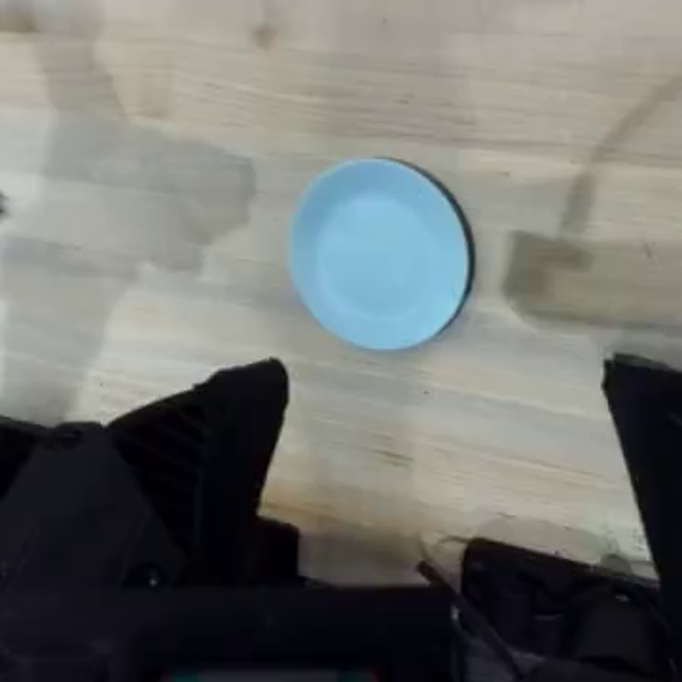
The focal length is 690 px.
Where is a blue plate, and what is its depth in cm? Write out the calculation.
Location: (379, 254)
Opposite edges: (381, 160), (381, 349)
Apparent span = 349 - 160 = 189 px
Real span ≈ 11.3 cm
Depth = focal length · real span / apparent span = 690 · 11.3 / 189 = 41.3 cm
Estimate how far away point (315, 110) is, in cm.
40.3
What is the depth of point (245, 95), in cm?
41.4
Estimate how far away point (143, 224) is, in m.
0.46
